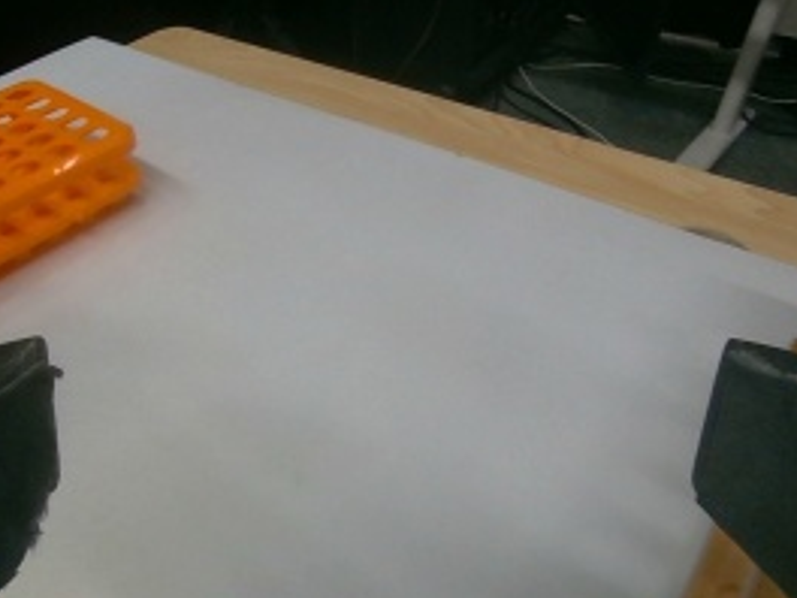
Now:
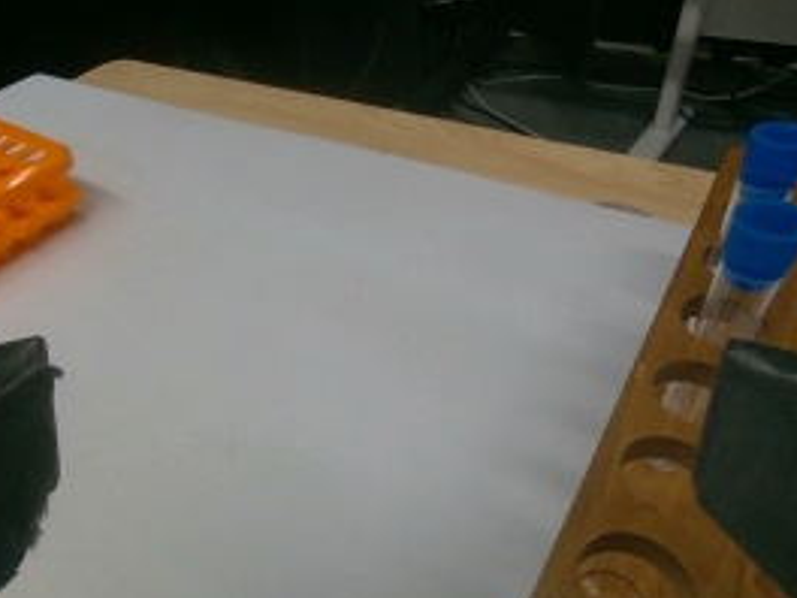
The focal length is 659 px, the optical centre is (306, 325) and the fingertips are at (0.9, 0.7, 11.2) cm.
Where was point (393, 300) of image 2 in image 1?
[468, 323]
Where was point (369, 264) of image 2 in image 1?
[442, 279]
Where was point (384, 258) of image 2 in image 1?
[459, 274]
